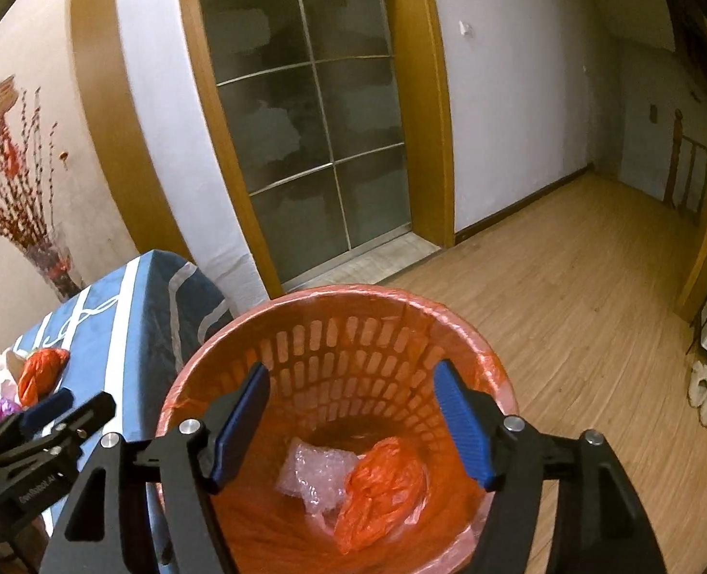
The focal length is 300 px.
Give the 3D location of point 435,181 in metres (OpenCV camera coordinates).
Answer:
(0.408, -0.529, 1.390)

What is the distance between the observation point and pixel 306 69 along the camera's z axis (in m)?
1.015

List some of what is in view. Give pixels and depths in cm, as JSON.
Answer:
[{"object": "red slatted trash basket", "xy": [334, 299], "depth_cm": 28.9}, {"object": "crumpled orange plastic bag", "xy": [379, 493], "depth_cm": 30.6}]

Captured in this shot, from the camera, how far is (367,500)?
30.4 centimetres

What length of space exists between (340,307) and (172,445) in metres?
0.236

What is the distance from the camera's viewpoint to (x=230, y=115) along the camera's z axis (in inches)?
38.31

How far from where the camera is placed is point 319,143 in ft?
4.050

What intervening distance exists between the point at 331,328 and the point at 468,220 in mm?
1526

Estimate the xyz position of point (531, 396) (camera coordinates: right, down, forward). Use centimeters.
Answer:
(62.6, 38.4, 85.9)

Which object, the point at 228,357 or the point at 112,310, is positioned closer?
the point at 228,357

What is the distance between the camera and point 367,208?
1.542 meters

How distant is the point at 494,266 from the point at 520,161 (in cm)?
84.4

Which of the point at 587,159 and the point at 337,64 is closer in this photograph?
the point at 337,64

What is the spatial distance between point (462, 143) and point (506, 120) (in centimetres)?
45.4

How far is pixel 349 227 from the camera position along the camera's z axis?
5.059 feet

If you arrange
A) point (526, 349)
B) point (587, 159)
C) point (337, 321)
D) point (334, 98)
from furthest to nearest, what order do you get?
point (587, 159) > point (334, 98) > point (526, 349) > point (337, 321)

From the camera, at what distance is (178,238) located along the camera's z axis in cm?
83.5

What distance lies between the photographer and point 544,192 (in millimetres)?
1958
